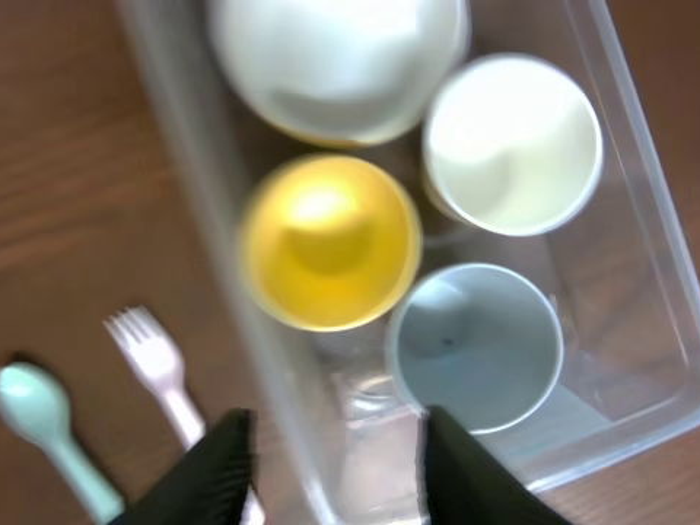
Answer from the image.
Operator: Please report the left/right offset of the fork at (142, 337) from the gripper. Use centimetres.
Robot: 11.6 cm left
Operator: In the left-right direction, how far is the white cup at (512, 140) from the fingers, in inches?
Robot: 4.0 in right
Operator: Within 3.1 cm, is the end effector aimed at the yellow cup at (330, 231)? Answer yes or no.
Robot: yes
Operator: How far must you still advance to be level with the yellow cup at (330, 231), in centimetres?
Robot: 14.0 cm
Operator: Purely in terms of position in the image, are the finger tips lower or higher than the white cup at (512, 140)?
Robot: lower
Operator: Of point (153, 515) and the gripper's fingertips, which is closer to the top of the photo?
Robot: the gripper's fingertips
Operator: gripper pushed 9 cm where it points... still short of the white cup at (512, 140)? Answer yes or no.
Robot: yes
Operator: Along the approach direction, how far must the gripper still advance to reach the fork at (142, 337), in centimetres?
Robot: 17.7 cm
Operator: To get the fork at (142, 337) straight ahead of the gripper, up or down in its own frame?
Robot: down
